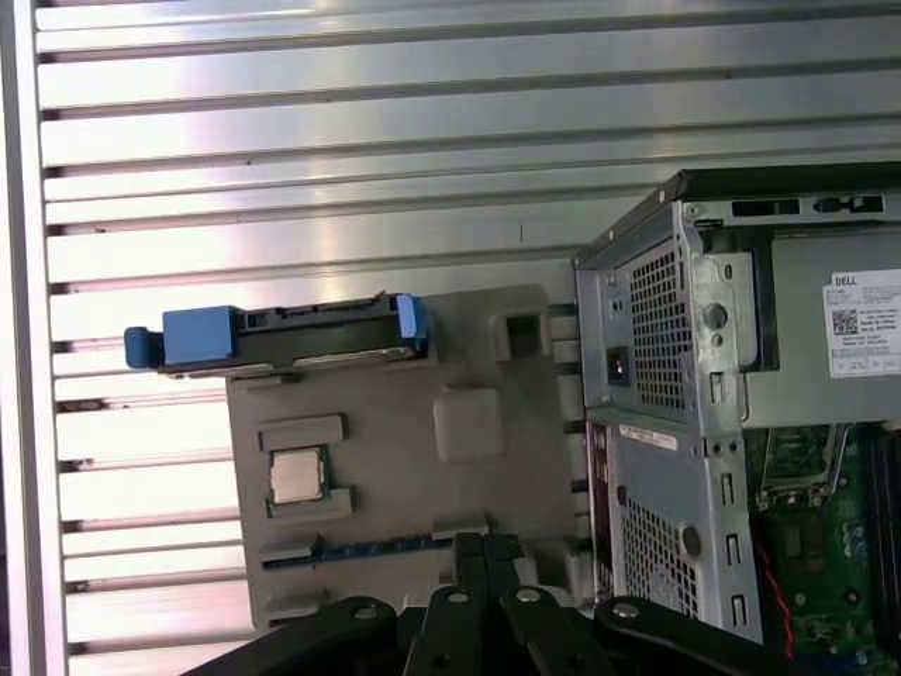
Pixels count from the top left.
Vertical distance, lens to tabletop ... 37.9 centimetres
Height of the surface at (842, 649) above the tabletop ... 1.9 centimetres
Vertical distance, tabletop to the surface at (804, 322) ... 16.0 centimetres
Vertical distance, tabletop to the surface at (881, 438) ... 2.6 centimetres
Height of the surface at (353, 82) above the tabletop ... 0.0 centimetres
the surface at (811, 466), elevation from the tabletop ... 2.0 centimetres
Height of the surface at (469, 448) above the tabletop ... 14.7 centimetres
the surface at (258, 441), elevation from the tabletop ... 2.0 centimetres
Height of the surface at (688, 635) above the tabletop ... 27.8 centimetres
